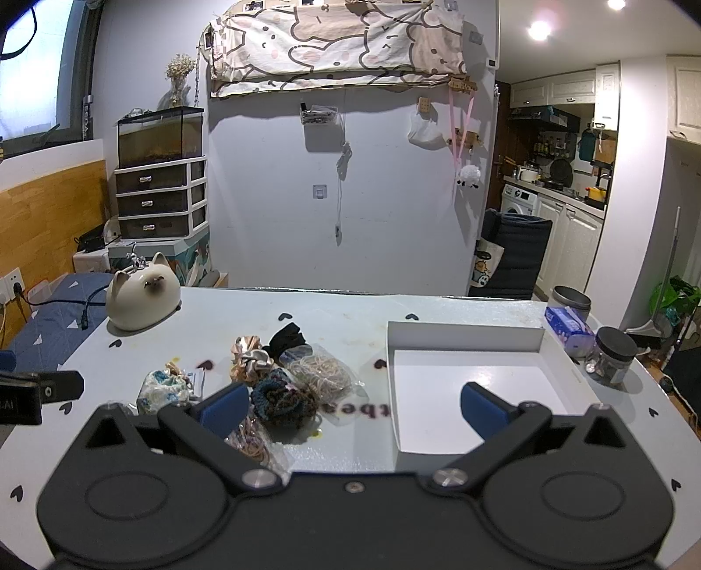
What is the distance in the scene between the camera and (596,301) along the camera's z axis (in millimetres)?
1753

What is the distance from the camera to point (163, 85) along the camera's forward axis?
96.0cm

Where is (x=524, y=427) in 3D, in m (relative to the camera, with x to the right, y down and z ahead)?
(0.043, 0.031, 0.071)

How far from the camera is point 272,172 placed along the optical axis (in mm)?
1204

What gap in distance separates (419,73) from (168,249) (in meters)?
1.131

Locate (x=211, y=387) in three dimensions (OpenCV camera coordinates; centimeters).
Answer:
(-22.7, 12.9, 45.9)

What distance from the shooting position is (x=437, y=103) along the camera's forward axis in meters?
1.064

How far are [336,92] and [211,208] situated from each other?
2.314 feet

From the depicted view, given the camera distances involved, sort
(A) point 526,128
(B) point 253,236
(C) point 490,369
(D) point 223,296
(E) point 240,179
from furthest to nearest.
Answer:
(A) point 526,128, (B) point 253,236, (E) point 240,179, (D) point 223,296, (C) point 490,369

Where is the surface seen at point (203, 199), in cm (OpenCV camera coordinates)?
(-63.7, -43.5, 119.7)

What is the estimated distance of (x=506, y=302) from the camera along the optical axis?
76.7 centimetres

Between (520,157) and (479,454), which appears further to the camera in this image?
(520,157)

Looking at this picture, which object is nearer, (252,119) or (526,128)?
(252,119)

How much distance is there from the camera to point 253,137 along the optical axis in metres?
1.127

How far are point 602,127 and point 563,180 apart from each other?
1083 mm

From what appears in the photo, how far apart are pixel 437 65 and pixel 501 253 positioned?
89.0 centimetres

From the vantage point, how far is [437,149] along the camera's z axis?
116.3 centimetres

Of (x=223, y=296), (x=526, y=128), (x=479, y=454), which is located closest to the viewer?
(x=479, y=454)

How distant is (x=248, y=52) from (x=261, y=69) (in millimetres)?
103

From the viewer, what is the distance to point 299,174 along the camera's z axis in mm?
1213

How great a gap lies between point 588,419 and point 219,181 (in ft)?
4.627

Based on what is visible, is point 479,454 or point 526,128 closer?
point 479,454

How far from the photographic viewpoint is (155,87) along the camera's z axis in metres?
0.959
